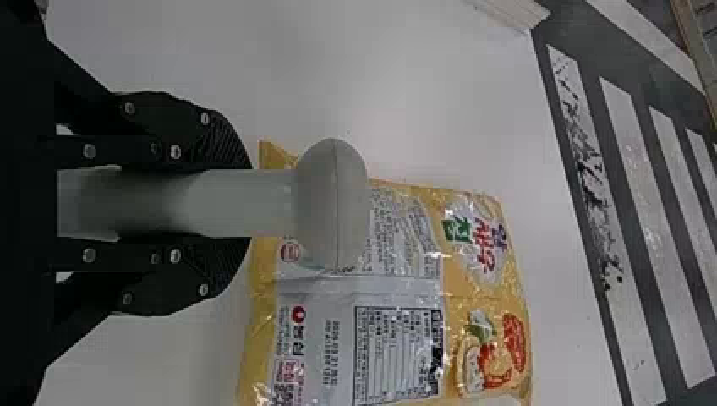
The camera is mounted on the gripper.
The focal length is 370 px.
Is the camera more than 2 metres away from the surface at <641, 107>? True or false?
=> true
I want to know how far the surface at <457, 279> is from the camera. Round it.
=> 28 centimetres
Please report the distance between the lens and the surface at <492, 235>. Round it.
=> 32 centimetres
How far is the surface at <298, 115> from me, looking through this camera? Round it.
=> 31 centimetres
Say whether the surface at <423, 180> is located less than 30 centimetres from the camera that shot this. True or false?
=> false
